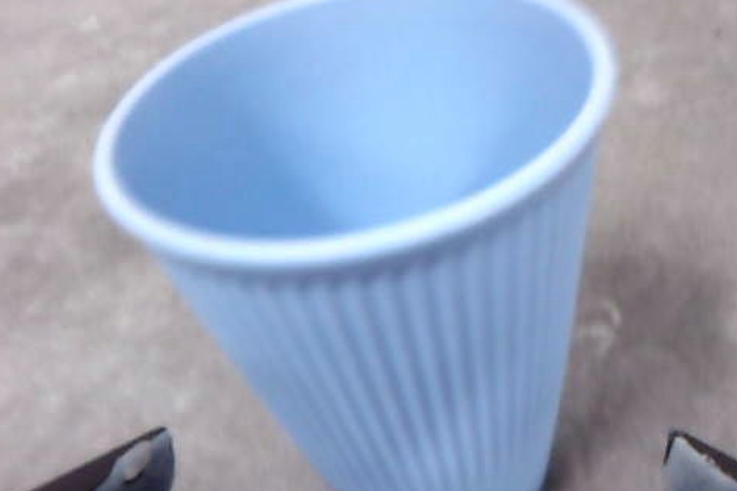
vertical aim offset for the cup, gripper frame:
Up by 43 mm
the cup left-right offset:
Left by 6 mm
the cup z distance from camera:
91 mm
